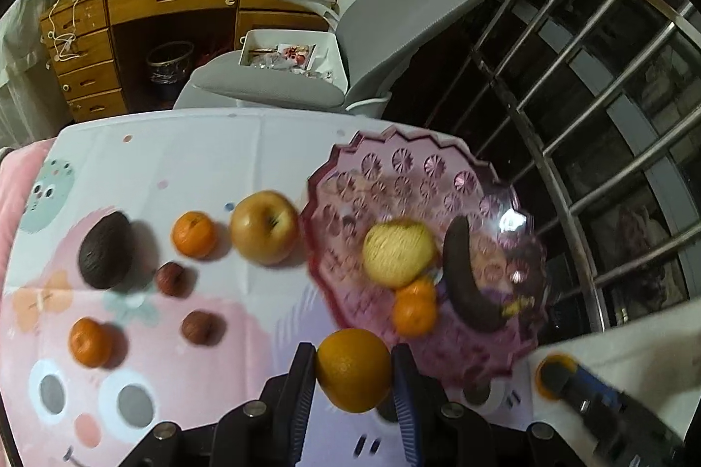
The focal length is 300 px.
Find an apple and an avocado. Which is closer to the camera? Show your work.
Apple: at (264, 224), depth ≈ 24.4 cm
Avocado: at (105, 255), depth ≈ 19.9 cm
Comparison: 19.9 < 24.4
Closer to the camera: avocado
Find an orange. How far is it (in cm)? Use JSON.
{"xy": [354, 363], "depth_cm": 10.9}
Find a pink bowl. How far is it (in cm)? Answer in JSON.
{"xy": [390, 174], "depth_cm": 32.4}
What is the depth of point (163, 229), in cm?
27.1
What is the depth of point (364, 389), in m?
0.11
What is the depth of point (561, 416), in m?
0.27
